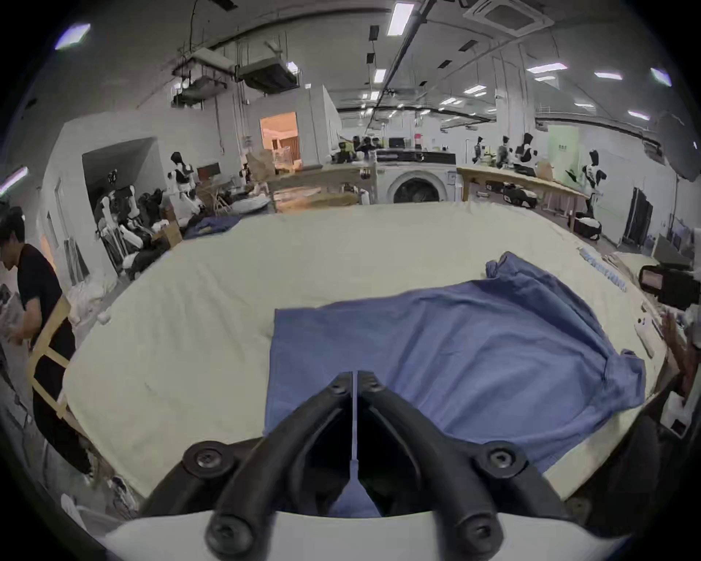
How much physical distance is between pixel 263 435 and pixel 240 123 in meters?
6.751

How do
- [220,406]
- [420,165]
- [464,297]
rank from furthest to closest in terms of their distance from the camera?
1. [420,165]
2. [464,297]
3. [220,406]

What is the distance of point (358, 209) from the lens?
918mm

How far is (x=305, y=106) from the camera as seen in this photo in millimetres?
4375

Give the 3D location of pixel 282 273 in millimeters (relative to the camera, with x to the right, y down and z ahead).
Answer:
(-161, -18, 470)

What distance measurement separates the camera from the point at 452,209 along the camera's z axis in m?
0.834

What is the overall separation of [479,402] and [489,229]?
0.654 meters

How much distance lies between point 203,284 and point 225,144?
6136mm

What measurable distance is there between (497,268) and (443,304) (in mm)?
161

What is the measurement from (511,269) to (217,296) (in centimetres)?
64.8

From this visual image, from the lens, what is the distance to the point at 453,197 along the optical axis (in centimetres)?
133.8

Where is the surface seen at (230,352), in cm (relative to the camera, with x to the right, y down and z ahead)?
(-19.2, 11.4, 28.2)

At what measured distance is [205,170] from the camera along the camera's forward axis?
12.248 ft

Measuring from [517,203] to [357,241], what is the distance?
14.065 ft

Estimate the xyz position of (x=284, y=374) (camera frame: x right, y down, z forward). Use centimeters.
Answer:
(-8.8, 12.4, 24.9)

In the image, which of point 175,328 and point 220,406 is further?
point 175,328

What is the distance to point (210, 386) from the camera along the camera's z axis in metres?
0.229

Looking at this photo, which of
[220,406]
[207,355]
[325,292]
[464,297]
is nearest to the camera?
[220,406]

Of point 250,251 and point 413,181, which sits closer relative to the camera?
point 250,251

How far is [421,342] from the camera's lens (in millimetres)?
272

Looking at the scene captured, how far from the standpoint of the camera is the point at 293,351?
0.279m

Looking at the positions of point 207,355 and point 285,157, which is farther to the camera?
point 285,157

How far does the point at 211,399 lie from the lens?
8.37 inches
